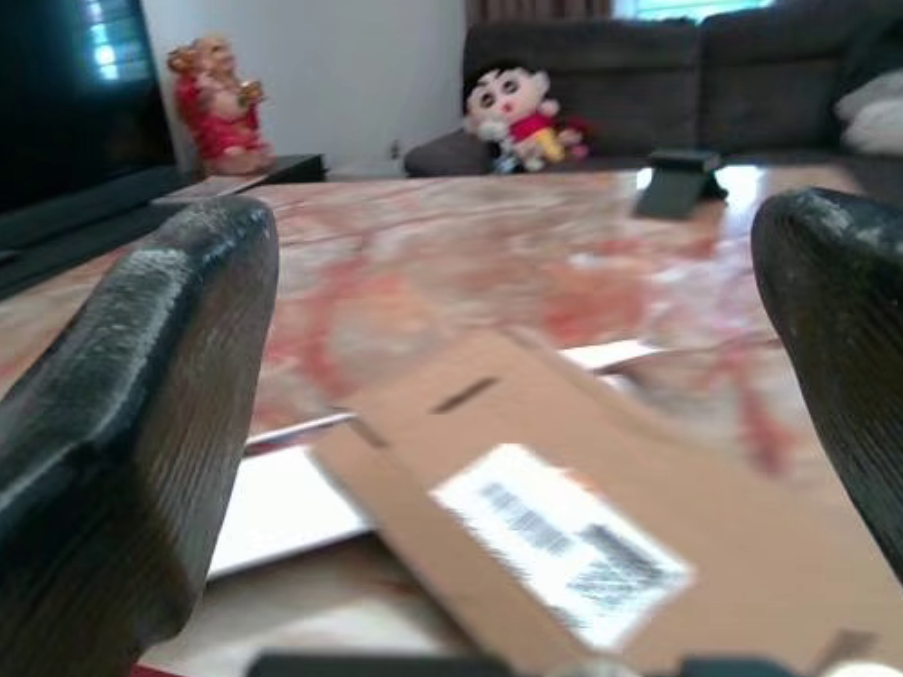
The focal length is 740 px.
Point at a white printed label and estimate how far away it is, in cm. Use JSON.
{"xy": [598, 572], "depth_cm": 28.0}
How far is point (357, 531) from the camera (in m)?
0.318
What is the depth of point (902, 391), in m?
0.070
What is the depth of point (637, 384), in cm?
45.1
